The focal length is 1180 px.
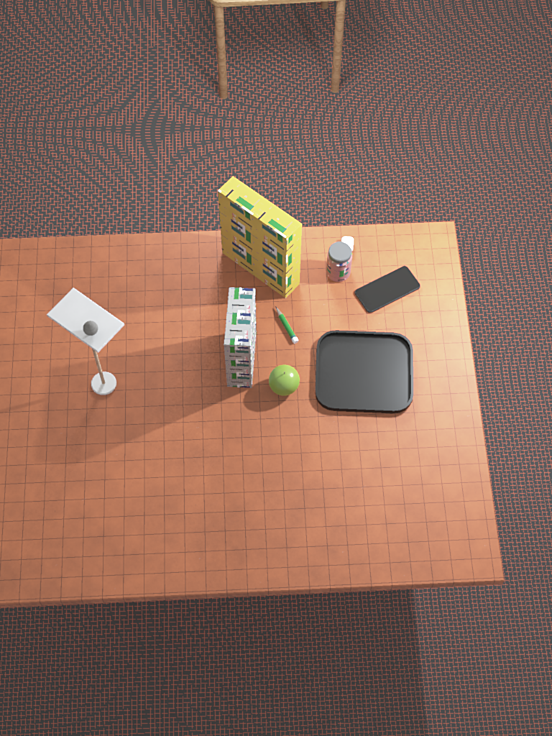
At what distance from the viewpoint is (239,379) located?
2.782 meters

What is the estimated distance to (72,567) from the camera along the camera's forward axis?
8.583ft

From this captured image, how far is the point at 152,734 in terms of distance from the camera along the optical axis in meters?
3.054

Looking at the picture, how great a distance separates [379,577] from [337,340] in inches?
23.60

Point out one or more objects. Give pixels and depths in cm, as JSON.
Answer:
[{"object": "phone", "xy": [387, 289], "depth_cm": 293.5}, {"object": "tray", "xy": [364, 371], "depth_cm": 283.6}]

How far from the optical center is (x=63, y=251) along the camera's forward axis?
2993mm

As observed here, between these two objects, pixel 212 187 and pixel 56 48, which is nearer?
pixel 212 187

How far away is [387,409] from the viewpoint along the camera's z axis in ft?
9.107

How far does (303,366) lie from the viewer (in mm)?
2845

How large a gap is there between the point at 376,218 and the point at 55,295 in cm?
125.3

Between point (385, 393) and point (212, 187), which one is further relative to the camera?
point (212, 187)

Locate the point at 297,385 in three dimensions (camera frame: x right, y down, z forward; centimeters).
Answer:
(5.0, 4.1, 277.5)

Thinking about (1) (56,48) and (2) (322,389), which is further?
(1) (56,48)

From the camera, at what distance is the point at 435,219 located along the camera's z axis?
12.416 feet

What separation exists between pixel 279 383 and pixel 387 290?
395 millimetres

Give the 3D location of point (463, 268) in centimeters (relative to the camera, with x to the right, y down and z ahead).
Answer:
(59.0, -31.2, 370.1)

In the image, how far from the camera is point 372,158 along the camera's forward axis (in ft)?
12.775

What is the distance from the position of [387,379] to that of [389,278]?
281 millimetres
